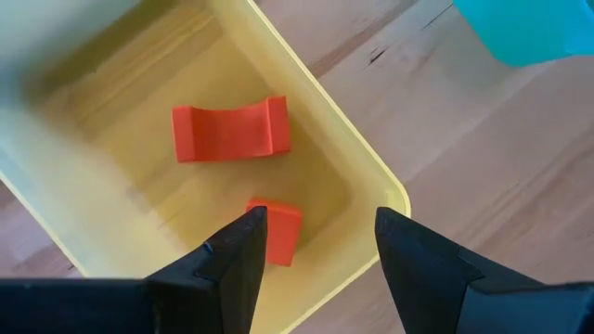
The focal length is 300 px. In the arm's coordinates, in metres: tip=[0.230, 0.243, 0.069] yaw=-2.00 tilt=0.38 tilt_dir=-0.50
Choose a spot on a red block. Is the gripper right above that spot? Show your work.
Red block: pixel (244, 133)
Spot straight below the gripper: (312, 203)
Offset right in the picture ≈ -0.038 m
Offset up in the picture ≈ 0.041 m
Picture right, in the arm's axes = (cos(yaw), sin(yaw)) = (cos(-2.00), sin(-2.00)) = (-0.416, -0.909)
Picture up, in the arm's axes = (-sin(yaw), cos(yaw)) = (0.909, -0.416)
Move = offset right * picture right + offset up * picture up = -0.038 * (-0.416, -0.909) + 0.041 * (0.909, -0.416) = (0.053, 0.017) m
Target = tip + move = (0.230, 0.243) + (0.053, 0.017) = (0.283, 0.260) m
Distance to move = sqrt(0.053^2 + 0.017^2) = 0.056 m
Lined up (within 0.02 m)? 0.056 >= 0.02, so no
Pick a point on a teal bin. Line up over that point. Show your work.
Teal bin: pixel (533, 32)
Spot straight below the gripper: (312, 203)
Offset right in the picture ≈ 0.117 m
Offset up in the picture ≈ 0.094 m
Picture right, in the arm's axes = (cos(yaw), sin(yaw)) = (cos(-2.00), sin(-2.00)) = (-0.416, -0.909)
Picture up, in the arm's axes = (-sin(yaw), cos(yaw)) = (0.909, -0.416)
Move = offset right * picture right + offset up * picture up = 0.117 * (-0.416, -0.909) + 0.094 * (0.909, -0.416) = (0.037, -0.145) m
Target = tip + move = (0.230, 0.243) + (0.037, -0.145) = (0.267, 0.098) m
Distance to move = sqrt(0.037^2 + (-0.145)^2) = 0.150 m
Lined up before the move (within 0.02 m)? 0.150 >= 0.02, so no
